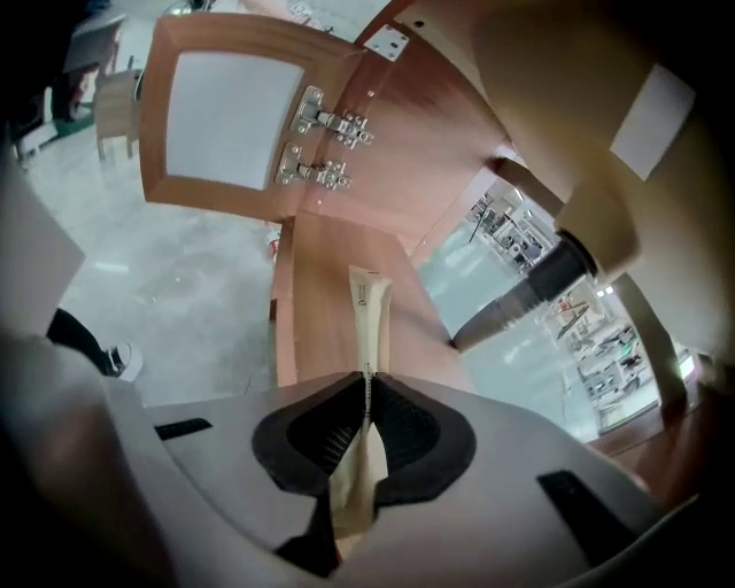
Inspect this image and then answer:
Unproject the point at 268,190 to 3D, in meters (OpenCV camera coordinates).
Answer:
(-0.151, -0.149, 0.219)

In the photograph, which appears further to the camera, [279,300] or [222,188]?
[279,300]

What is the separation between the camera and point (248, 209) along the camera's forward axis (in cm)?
23.0

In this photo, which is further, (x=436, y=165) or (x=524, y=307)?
(x=436, y=165)

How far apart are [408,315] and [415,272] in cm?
11.5

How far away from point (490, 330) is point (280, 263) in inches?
15.82

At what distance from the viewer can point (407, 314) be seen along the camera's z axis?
0.247 m

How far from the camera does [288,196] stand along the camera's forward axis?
0.236 m

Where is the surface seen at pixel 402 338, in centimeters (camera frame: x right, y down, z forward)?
(4.2, 6.2, 21.5)

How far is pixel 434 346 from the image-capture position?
0.232 meters

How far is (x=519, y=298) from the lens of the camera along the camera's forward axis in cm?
13.6

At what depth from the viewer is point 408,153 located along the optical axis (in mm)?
246

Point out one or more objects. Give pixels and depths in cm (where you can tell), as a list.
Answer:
- cream-coloured flat plastic tube [370, 316]
- smooth wooden cabinet floor [316, 288]: 20.1 cm
- dark drain pipe [523, 293]: 13.4 cm
- pale panel [231, 121]

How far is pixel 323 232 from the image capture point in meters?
0.271

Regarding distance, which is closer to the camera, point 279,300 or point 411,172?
point 411,172

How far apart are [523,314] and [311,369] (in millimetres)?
205

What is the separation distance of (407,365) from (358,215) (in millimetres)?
275

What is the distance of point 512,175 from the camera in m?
0.259
